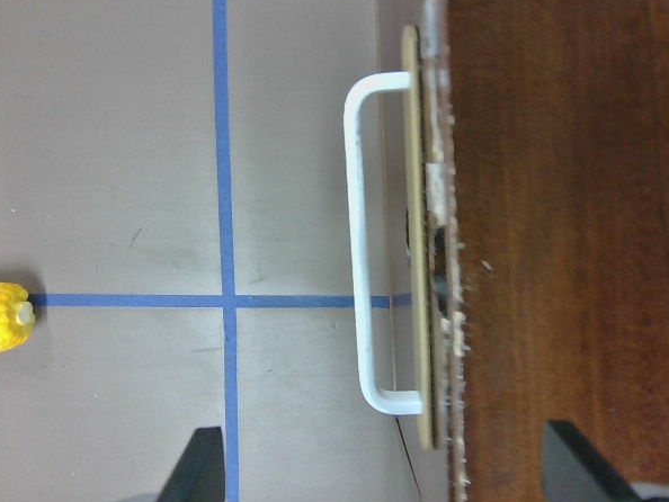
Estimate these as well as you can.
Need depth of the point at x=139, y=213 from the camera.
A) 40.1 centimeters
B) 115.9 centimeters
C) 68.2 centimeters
A)
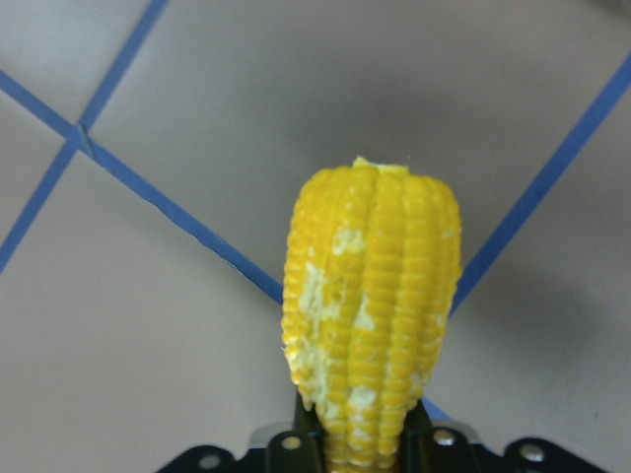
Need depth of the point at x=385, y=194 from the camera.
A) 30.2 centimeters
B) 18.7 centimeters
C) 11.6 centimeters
C)
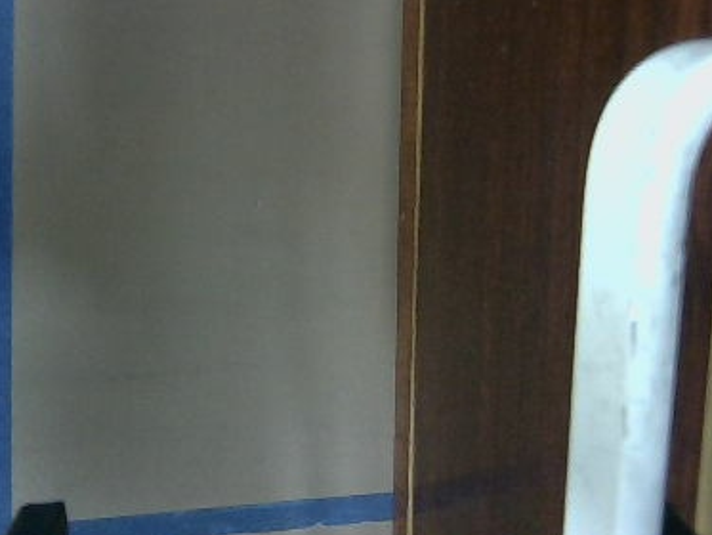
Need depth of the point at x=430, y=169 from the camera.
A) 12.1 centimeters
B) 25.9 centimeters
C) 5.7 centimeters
B)
